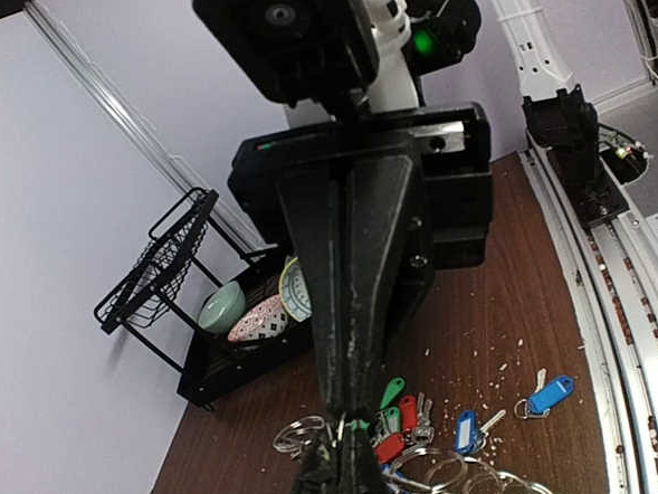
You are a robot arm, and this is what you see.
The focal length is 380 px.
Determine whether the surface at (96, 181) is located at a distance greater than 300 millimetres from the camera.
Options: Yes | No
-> Yes
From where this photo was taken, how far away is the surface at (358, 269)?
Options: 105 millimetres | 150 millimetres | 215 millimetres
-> 105 millimetres
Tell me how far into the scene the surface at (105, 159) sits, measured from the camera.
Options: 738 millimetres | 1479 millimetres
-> 738 millimetres
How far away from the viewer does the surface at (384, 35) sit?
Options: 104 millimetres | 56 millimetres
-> 104 millimetres
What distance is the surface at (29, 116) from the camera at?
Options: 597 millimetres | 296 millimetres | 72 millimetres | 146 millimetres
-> 597 millimetres
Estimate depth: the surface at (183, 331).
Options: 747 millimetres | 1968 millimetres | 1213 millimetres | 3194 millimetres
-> 747 millimetres
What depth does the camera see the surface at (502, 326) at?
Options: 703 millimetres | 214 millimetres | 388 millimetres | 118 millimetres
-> 388 millimetres
